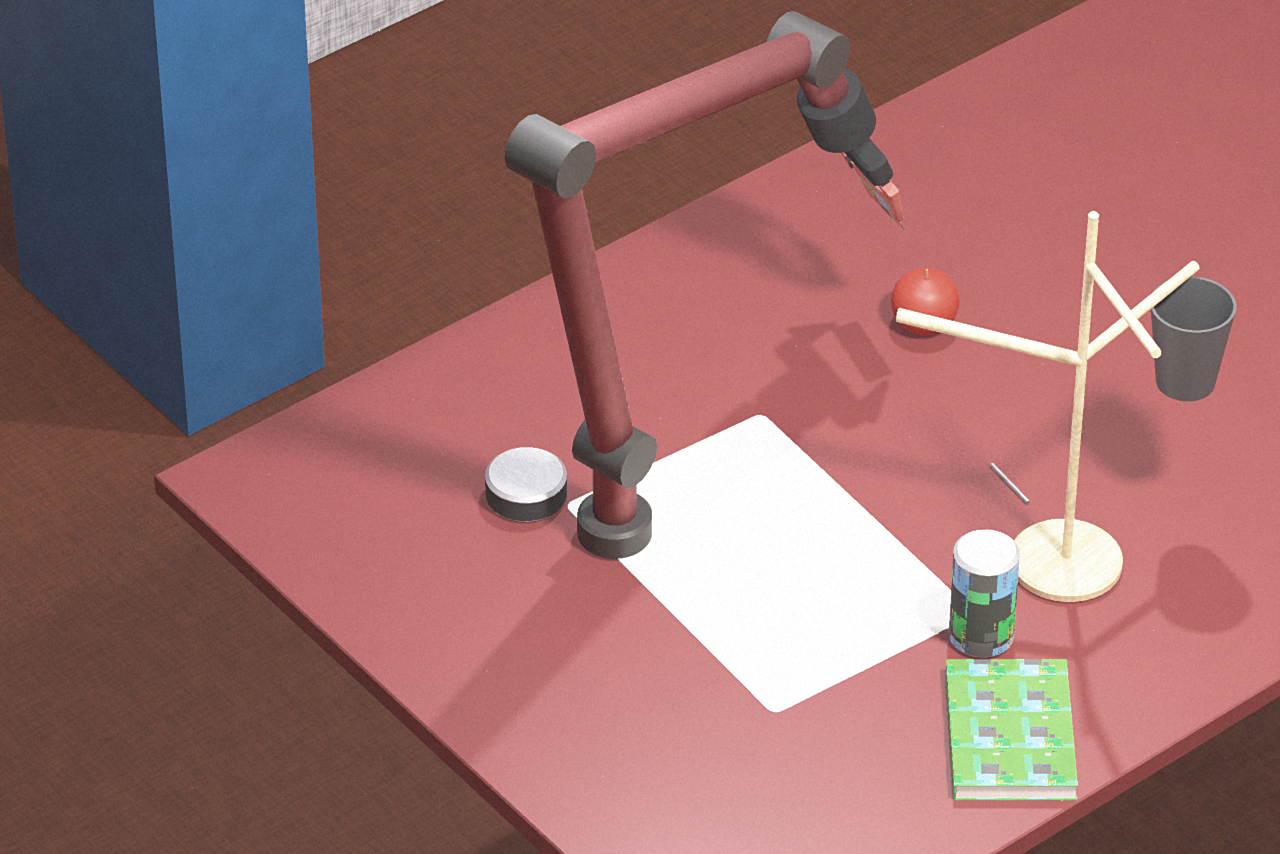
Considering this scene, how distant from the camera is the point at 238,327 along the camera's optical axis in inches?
251.86

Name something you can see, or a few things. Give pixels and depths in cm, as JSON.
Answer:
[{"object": "card", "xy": [876, 195], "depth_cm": 526.6}, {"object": "book", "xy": [1010, 730], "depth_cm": 489.0}]

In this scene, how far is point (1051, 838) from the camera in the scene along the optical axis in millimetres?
5920

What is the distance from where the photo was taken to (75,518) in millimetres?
6337

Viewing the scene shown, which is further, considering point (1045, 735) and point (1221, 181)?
point (1221, 181)

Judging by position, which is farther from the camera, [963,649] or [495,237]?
[495,237]

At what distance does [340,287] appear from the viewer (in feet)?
21.907

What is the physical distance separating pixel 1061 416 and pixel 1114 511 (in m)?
0.155

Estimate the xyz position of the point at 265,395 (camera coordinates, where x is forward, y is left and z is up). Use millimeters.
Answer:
(6504, 491, 41)

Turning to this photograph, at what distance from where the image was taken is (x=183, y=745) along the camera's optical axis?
603.5 cm

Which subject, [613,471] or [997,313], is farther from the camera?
[997,313]

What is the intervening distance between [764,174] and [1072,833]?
928 millimetres

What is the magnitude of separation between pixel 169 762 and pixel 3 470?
0.582 m

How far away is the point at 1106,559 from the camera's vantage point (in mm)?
5082

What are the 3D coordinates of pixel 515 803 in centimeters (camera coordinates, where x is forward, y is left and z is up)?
(484.3, 12.2, -36.8)

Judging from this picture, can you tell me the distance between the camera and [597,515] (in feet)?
16.695

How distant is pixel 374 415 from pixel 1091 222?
2.900 feet

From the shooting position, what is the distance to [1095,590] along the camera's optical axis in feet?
16.569
